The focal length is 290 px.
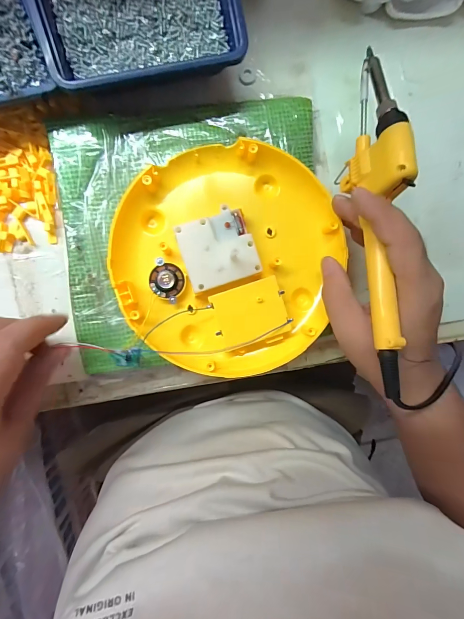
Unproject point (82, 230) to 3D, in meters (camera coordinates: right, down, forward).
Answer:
(-0.127, -0.067, 0.245)

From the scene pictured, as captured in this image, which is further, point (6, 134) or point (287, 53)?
point (287, 53)

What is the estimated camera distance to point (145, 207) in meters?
0.238

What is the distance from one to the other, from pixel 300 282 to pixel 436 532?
0.195m

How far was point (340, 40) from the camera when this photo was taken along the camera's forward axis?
0.880ft

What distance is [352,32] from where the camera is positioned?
269 millimetres

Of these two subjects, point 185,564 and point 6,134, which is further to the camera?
point 6,134

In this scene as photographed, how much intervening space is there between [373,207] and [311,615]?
0.785 ft

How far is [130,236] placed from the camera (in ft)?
0.772

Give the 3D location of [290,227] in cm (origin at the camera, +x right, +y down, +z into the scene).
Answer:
(5.0, -7.0, 24.9)

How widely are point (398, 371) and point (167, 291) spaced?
0.580 feet

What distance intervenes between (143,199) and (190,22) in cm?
13.8

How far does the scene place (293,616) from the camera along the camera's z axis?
16.4 centimetres

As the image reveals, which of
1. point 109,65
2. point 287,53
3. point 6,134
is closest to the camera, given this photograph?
point 109,65

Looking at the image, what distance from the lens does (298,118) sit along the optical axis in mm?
258

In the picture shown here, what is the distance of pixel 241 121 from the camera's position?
0.823 feet

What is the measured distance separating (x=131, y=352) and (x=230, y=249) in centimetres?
11.2

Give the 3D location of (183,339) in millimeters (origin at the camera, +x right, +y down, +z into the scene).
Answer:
(-42, 26, 249)

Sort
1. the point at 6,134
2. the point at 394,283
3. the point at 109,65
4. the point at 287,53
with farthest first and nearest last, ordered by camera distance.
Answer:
the point at 287,53
the point at 6,134
the point at 109,65
the point at 394,283

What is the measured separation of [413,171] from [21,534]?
680 millimetres

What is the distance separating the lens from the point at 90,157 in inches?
9.48

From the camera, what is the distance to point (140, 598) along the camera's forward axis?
18.2 centimetres

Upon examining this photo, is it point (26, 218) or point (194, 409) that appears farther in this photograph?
point (194, 409)
